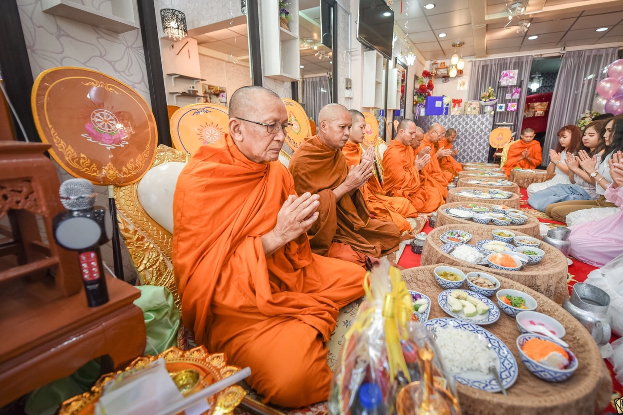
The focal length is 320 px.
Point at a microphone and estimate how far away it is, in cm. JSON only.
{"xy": [84, 234], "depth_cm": 62.5}
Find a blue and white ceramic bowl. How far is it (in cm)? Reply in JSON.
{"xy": [544, 368], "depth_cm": 68.8}
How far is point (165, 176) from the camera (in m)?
1.090
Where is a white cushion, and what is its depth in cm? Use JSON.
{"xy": [160, 193], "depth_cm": 106.4}
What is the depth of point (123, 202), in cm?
102.2
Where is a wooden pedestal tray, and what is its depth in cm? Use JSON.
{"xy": [527, 275], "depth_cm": 105.5}
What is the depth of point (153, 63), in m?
1.321
